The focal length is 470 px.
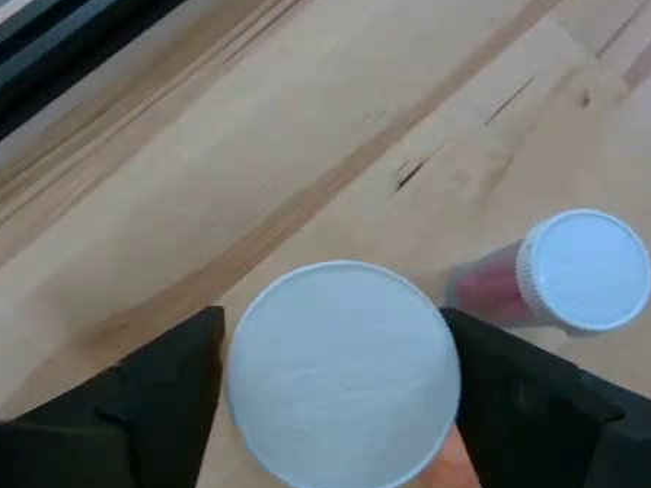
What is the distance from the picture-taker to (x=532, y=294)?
104mm

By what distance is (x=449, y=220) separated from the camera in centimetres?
16.8

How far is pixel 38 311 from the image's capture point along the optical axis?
15.1 cm

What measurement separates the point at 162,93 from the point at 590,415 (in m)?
0.162

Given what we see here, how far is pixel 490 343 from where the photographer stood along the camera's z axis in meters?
0.087

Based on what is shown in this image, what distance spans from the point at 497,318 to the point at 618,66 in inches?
4.77

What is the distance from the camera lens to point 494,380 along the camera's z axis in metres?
0.083

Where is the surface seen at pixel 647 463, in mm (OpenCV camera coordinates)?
(36, 24, 54)

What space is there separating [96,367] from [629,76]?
0.719 feet

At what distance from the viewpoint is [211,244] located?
0.526 ft

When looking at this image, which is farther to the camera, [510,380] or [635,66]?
[635,66]

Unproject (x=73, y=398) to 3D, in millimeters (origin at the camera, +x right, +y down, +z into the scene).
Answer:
(-34, 21, 61)

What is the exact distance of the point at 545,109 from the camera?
179 millimetres

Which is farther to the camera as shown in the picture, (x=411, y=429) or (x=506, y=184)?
(x=506, y=184)

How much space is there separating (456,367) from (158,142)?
128mm

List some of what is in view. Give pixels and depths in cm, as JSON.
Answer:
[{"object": "medicine bottle", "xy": [342, 378], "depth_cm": 8.9}]

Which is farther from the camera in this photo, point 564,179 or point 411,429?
point 564,179

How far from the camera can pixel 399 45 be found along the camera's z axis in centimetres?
18.1
